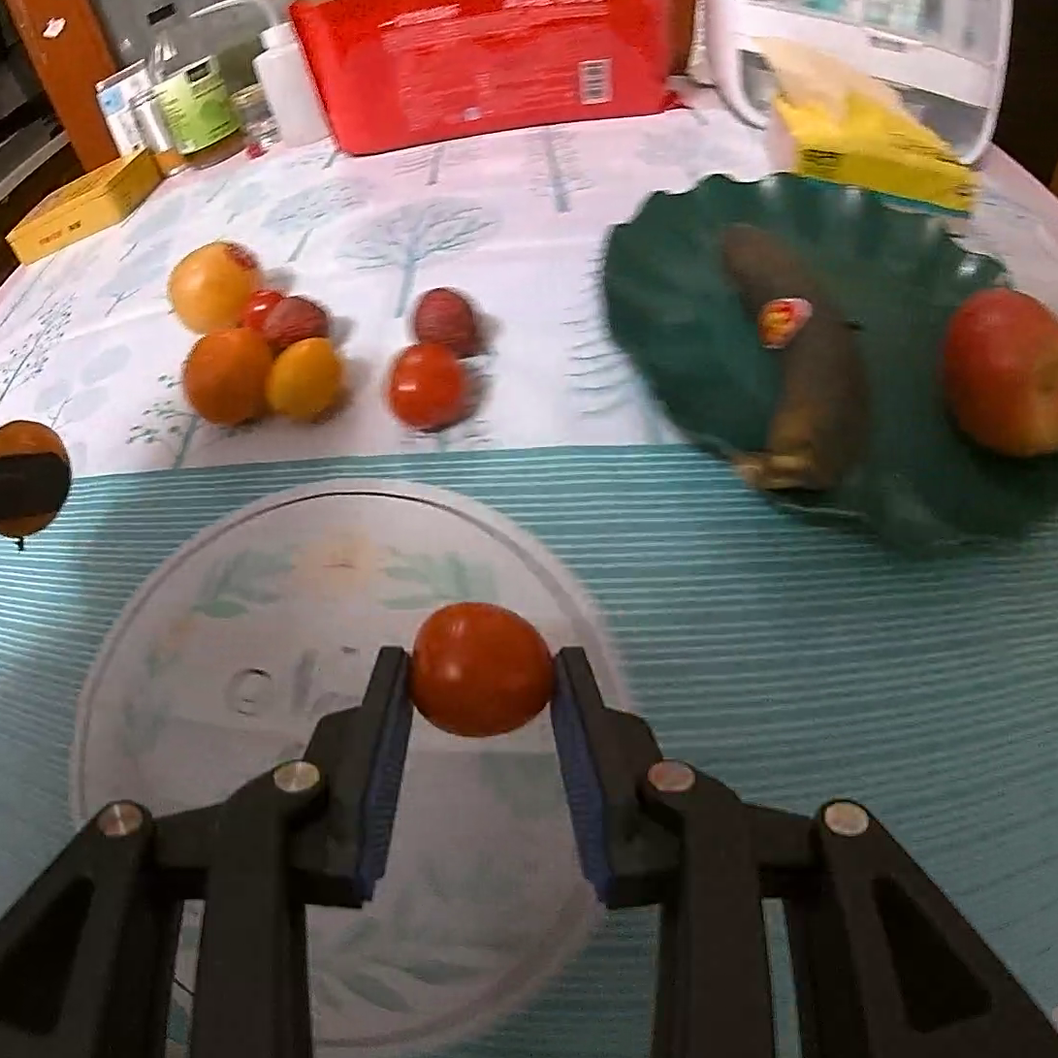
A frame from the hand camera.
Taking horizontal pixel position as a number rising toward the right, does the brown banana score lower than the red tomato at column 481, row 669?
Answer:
no
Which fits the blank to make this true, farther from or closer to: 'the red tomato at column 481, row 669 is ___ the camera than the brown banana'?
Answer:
closer to
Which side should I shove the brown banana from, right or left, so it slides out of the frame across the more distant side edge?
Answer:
right
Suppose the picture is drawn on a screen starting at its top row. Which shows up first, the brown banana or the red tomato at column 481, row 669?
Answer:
the brown banana
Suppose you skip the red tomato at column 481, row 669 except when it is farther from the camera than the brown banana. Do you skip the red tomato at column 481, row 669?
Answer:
yes
